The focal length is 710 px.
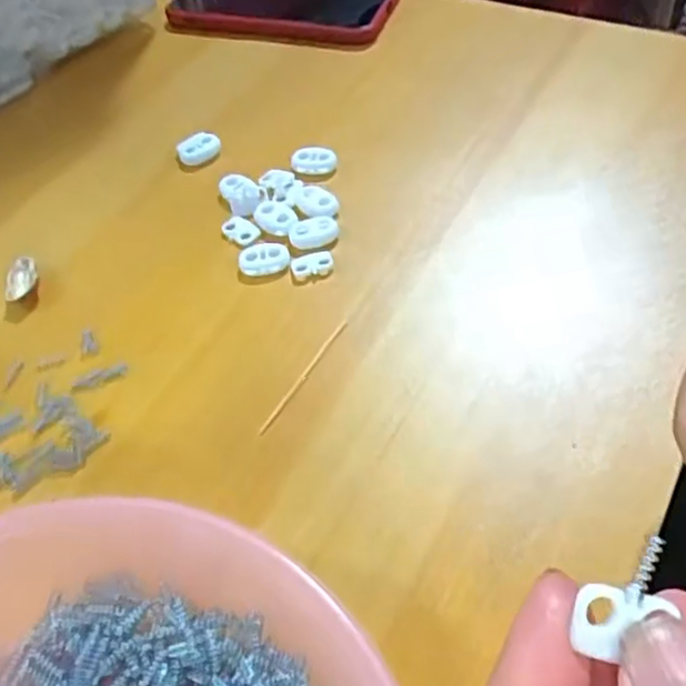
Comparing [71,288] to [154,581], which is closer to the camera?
[154,581]

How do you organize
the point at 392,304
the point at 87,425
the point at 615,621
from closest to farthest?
the point at 615,621, the point at 87,425, the point at 392,304

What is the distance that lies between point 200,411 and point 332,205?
0.369 ft

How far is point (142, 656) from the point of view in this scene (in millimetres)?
213

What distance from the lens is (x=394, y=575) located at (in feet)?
0.743

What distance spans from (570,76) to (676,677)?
0.338 m

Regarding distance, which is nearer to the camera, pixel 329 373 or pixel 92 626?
pixel 92 626

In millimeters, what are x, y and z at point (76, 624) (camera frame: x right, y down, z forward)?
(-81, 85, 216)

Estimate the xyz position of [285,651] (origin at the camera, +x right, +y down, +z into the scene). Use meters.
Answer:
(-0.016, 0.084, 0.195)

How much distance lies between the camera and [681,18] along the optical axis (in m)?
1.214

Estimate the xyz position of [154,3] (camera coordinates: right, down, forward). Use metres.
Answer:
(-0.119, -0.215, 0.450)

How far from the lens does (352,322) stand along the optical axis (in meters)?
0.295

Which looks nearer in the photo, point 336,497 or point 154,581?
point 154,581

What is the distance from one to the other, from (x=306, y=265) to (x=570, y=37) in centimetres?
21.9

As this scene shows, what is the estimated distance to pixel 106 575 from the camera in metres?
0.219

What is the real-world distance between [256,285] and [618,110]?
20.4 centimetres

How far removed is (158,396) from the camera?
28.2cm

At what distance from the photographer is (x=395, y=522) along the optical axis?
0.787 ft

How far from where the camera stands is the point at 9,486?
263 millimetres

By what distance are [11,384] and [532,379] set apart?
0.209 metres

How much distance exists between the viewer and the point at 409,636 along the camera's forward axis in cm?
21.2

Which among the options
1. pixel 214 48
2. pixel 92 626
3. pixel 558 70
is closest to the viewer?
pixel 92 626

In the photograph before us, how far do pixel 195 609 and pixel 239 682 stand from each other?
25mm
